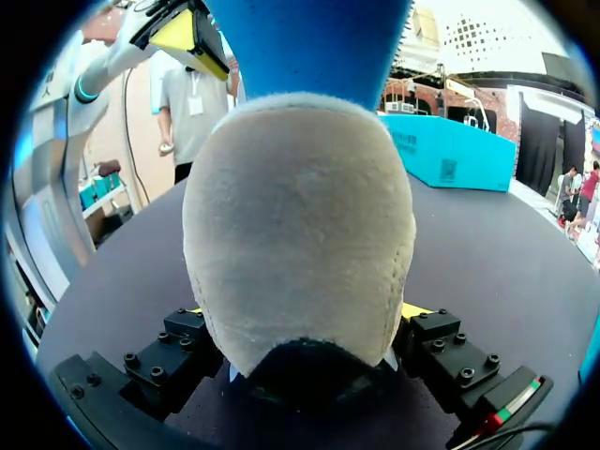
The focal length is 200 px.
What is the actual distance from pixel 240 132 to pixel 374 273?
4.7 centimetres

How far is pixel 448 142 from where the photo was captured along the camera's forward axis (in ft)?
0.923

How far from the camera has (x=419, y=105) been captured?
436.0 centimetres

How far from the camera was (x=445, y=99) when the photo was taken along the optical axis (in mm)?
4042

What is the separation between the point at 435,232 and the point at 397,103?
564.1 centimetres

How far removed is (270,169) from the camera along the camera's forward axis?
0.135 feet

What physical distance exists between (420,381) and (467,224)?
0.224m

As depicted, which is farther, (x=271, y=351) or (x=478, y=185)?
(x=478, y=185)

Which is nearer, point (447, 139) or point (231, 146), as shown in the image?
point (231, 146)

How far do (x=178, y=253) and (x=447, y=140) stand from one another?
46.3 cm

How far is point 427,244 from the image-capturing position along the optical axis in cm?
18.4

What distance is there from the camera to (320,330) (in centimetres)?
4.6

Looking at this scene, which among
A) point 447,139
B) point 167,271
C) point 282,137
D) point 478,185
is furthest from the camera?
point 478,185

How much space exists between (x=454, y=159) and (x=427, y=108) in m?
6.231

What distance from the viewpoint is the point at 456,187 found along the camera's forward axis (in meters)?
0.330

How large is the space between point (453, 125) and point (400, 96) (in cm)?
602.0

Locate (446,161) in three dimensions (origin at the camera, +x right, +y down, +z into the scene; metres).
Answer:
(0.259, -0.133, 0.302)

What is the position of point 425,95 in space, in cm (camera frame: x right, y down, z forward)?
(336.4, -405.8, 416.3)

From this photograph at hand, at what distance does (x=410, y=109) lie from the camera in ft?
13.659

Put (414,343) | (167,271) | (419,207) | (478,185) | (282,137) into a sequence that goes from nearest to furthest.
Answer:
(282,137) → (414,343) → (167,271) → (419,207) → (478,185)

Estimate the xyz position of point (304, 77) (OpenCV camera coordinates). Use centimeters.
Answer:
(-0.2, -3.9, 3.9)

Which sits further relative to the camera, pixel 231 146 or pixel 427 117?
pixel 427 117

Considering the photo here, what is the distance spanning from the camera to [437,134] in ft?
0.916
